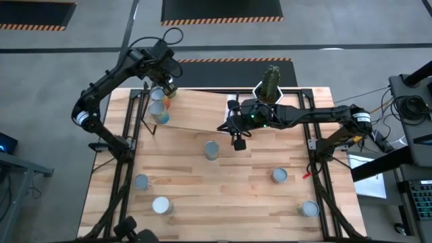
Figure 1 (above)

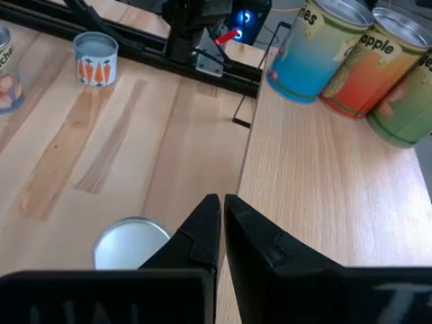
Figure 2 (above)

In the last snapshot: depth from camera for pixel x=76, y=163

0.366 meters

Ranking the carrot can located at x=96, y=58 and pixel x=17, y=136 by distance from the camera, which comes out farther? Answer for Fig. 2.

the carrot can located at x=96, y=58

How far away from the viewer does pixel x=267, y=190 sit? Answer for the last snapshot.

0.247 meters

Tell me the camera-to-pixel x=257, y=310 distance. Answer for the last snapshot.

0.068 meters

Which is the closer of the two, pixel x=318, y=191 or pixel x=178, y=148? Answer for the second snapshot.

pixel x=318, y=191

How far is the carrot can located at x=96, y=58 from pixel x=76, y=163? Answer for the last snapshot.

0.163 meters

